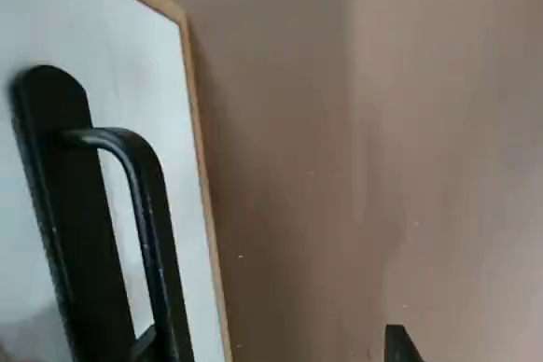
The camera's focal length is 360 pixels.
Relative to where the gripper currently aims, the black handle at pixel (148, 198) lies 1.6 inches left and 2.4 inches up.
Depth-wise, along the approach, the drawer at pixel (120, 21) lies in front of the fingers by 1.5 inches.
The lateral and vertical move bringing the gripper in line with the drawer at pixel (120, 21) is 3.2 inches left and 5.6 inches up.
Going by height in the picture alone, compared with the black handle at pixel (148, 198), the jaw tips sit lower.
